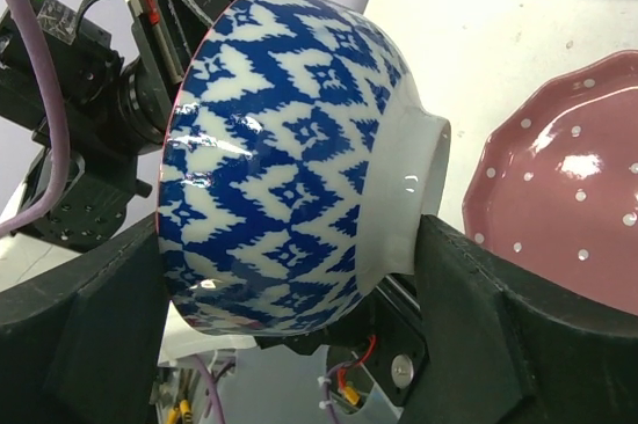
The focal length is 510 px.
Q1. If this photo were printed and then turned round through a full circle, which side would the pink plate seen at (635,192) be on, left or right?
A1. right

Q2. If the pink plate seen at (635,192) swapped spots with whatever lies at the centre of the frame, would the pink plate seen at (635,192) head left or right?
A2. left

